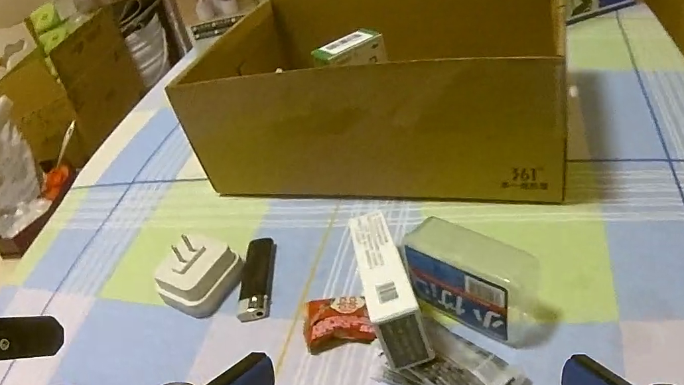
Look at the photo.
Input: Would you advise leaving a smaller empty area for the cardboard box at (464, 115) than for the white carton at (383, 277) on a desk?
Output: no
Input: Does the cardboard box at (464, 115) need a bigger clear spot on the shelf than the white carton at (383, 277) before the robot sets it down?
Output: yes
